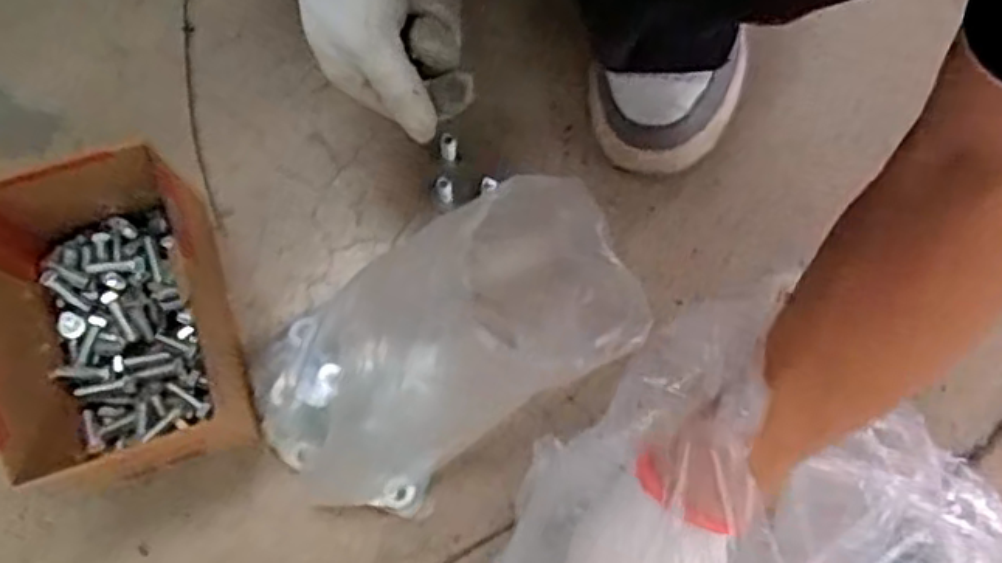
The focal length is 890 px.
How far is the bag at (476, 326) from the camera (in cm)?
56.4
